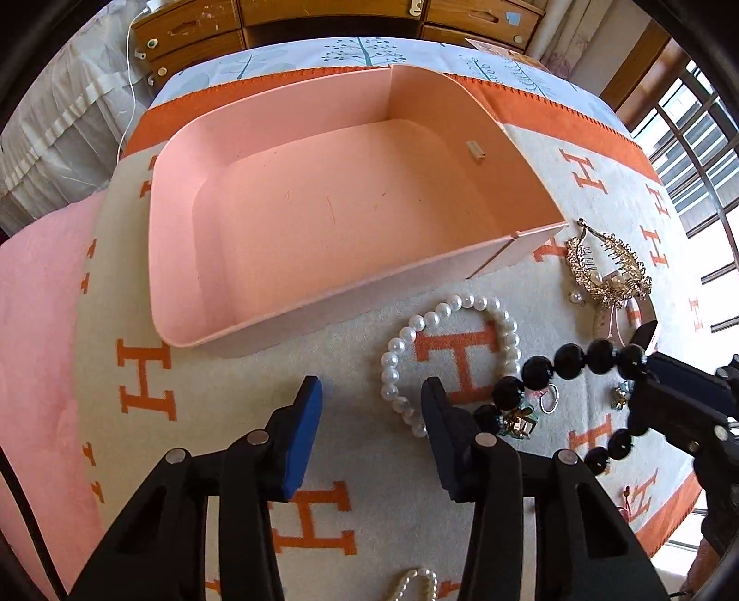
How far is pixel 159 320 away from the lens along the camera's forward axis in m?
0.086

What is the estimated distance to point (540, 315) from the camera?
5.55 inches

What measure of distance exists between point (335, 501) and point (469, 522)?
0.071 m

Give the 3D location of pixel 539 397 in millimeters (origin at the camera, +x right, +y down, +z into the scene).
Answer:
(93, 45, 130)

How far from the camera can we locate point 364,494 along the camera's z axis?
0.379ft

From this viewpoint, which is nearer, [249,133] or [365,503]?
[365,503]

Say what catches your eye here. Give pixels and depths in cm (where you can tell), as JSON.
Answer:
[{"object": "blanket", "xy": [129, 370], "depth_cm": 12.0}, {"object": "white pearl bracelet", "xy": [402, 342]}, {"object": "pink box", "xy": [517, 250]}]

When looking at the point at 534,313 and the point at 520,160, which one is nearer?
the point at 520,160

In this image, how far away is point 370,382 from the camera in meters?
0.128

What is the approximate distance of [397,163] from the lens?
0.156m

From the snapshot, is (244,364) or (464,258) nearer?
(464,258)

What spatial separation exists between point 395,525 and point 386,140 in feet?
0.730

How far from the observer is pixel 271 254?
0.137 metres

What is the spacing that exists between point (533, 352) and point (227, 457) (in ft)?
0.488

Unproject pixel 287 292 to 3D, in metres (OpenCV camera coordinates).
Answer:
(-0.039, -0.010, 0.133)

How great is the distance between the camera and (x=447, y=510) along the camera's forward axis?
114 mm

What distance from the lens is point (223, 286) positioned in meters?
0.132

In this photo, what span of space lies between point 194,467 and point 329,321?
0.261ft
